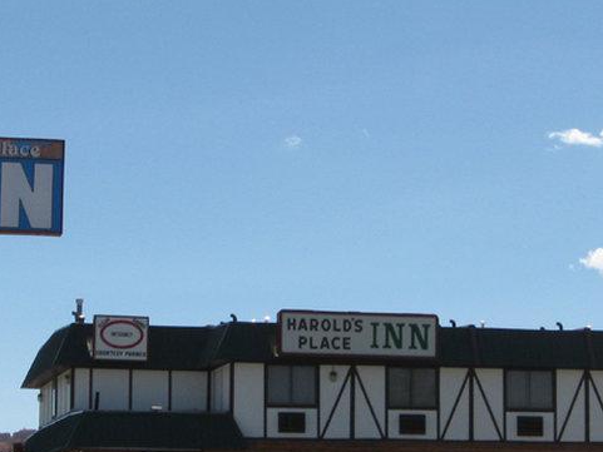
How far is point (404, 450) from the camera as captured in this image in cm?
5227

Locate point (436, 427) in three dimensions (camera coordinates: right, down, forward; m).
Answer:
(4.33, 6.45, 52.77)

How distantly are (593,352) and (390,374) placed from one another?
688 cm

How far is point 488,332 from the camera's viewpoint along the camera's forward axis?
53986 millimetres

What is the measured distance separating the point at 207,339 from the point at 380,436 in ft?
21.2

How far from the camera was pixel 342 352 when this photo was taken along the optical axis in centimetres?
5179

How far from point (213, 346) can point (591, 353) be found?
1237 centimetres

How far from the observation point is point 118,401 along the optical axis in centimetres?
5268

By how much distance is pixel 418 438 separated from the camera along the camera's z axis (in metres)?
52.6

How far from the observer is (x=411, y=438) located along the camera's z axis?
52533 millimetres

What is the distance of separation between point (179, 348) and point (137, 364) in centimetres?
152

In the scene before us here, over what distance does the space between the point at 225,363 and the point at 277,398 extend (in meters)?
2.00

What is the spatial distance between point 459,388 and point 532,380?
2.57m

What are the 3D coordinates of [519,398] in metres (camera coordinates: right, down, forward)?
(7.08, 5.61, 53.62)

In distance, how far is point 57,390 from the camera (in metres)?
56.4

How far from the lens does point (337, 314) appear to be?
52.0 meters

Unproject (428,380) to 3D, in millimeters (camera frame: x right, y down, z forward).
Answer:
(4062, 4946, 53014)

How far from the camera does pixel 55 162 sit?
184 ft
